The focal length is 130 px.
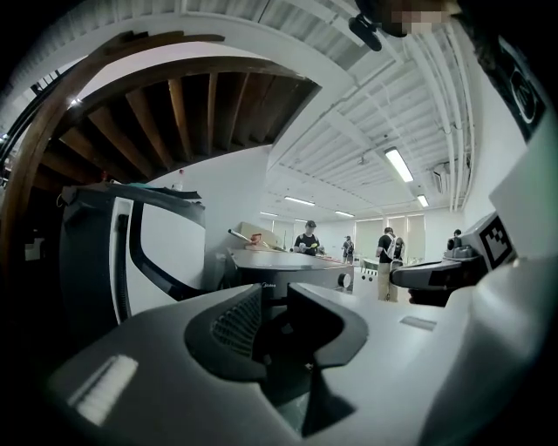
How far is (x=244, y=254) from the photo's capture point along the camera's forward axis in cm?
64.6

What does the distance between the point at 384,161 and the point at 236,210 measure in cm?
276.2

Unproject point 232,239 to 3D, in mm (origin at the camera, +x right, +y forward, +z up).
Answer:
(-645, 1843, -266)

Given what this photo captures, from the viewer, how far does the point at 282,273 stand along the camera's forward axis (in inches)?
16.92

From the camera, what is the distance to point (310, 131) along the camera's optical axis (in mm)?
1577

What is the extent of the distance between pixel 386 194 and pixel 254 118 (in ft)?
15.798

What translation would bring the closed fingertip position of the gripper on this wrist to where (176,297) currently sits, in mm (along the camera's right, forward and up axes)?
(-396, 285, -241)

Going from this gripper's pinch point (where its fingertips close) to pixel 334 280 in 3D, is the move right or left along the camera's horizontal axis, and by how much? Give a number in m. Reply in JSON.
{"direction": "right", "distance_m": 0.247}

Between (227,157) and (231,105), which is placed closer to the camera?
(231,105)

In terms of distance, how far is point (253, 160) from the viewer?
2.004 meters

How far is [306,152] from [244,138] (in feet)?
4.339

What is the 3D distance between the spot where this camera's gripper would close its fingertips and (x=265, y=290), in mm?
332

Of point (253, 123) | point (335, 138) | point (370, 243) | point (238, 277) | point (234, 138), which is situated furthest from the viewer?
point (370, 243)

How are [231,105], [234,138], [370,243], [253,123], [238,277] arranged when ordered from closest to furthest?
[238,277] < [231,105] < [253,123] < [234,138] < [370,243]

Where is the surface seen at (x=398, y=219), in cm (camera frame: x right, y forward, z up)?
(583.3, 498.9, 8.2)

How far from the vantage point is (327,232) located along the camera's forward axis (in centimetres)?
617.1

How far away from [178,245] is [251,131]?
1.902m

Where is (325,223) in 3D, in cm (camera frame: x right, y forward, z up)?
(245.2, 640.4, -9.0)

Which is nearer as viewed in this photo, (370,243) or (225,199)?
(225,199)

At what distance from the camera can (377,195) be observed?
13.159ft

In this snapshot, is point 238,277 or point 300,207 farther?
point 300,207

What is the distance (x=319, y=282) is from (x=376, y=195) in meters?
5.020

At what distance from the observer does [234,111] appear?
3.458 ft

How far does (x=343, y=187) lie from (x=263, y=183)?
2973 mm

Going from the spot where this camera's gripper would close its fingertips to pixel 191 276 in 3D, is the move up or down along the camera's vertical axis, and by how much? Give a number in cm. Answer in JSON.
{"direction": "down", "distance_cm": 17.1}

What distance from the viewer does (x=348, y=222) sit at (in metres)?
5.907

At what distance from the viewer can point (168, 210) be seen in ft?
1.338
